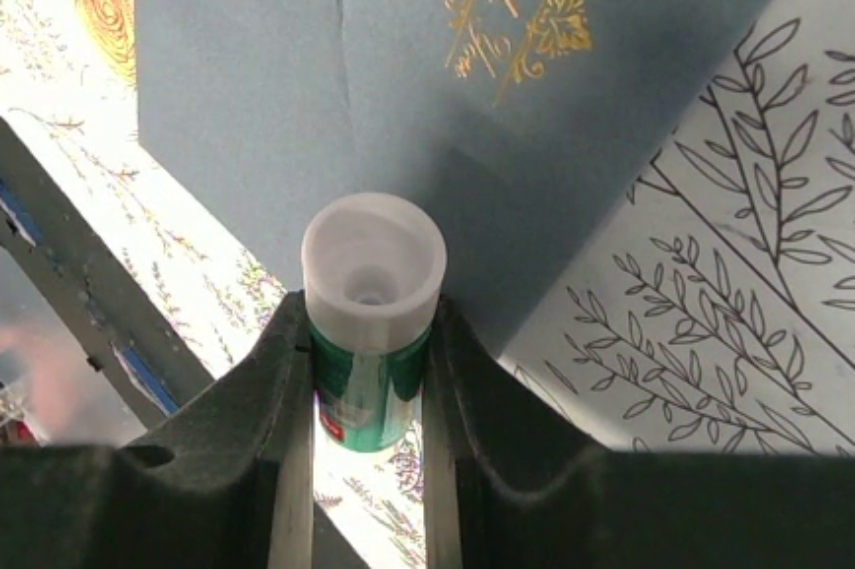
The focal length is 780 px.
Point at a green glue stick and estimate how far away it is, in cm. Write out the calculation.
Position in the image: (373, 251)
Endpoints: (312, 322), (430, 322)
Span in pixels = 430 - 312 = 118 px
Actual span: about 1.7 cm
Depth = focal length * actual span / span in pixels = 780 * 1.7 / 118 = 11.2 cm
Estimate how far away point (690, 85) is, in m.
0.093
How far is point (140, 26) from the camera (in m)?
0.178
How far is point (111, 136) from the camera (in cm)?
22.3
